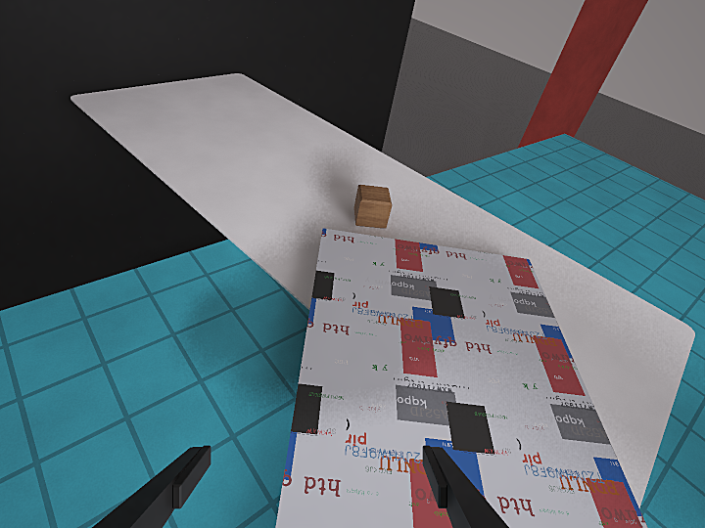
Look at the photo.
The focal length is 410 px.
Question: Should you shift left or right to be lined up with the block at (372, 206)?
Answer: Easy: right.

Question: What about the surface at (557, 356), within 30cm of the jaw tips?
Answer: Yes

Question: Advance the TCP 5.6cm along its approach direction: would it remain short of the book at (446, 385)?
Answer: Yes

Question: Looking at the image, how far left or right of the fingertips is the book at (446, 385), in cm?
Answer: Looks like 6.1cm to the right.

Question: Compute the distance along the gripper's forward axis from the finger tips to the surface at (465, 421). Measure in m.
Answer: Around 0.064m to go.

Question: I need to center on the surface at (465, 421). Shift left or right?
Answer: Right!

